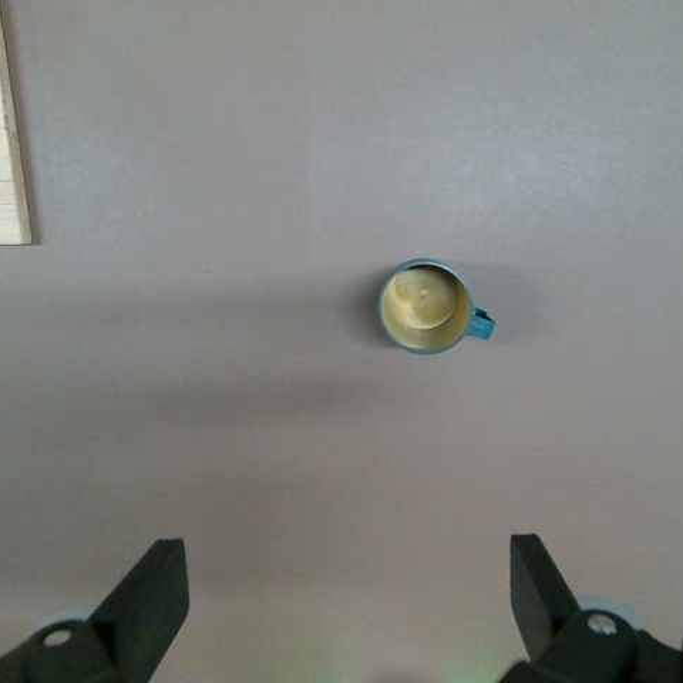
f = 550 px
The cup at x=426, y=305 lies ahead of the gripper tips, along the gripper axis, by 41 centimeters.
Relative to the end effector, the cup at x=426, y=305 falls on the right.
